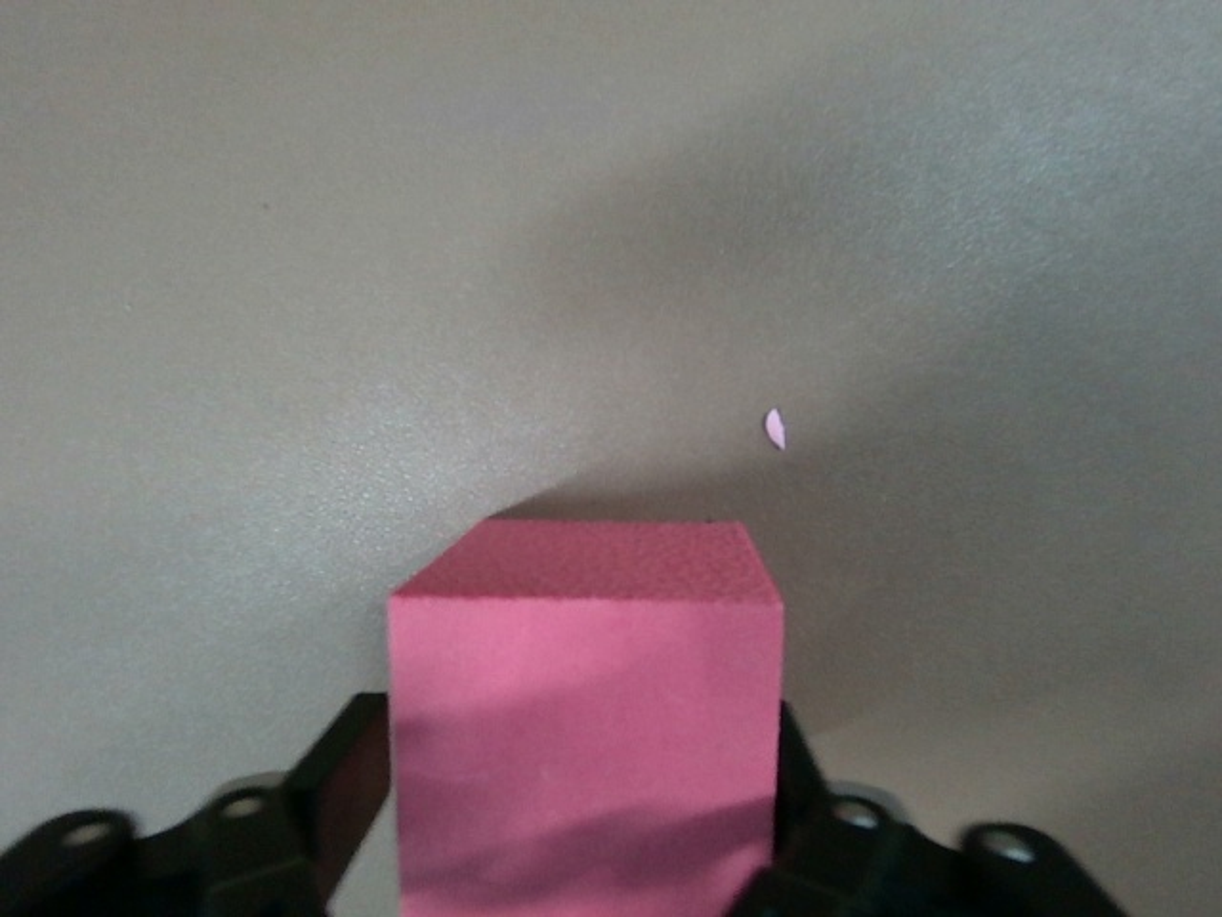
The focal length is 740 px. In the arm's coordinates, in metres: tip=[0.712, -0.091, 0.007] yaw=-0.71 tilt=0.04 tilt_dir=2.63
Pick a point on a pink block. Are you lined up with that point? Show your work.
Pink block: at (587, 667)
Where the gripper would land: (570, 746)
Offset right in the picture ≈ 0.009 m
Offset up in the picture ≈ 0.037 m
Picture right, in the arm's axes = (cos(yaw), sin(yaw)) = (cos(-0.71), sin(-0.71)) = (0.758, -0.652)
Picture up, in the arm's axes = (-sin(yaw), cos(yaw)) = (0.652, 0.758)
Move = offset right × picture right + offset up × picture up = 0.009 × (0.758, -0.652) + 0.037 × (0.652, 0.758) = (0.031, 0.022) m
Goal = tip + move = (0.712, -0.091) + (0.031, 0.022) = (0.743, -0.069) m
Distance to move = √(0.031² + 0.022²) = 0.038 m
Lined up (within 0.02 m)? 0.038 ≥ 0.02, so no
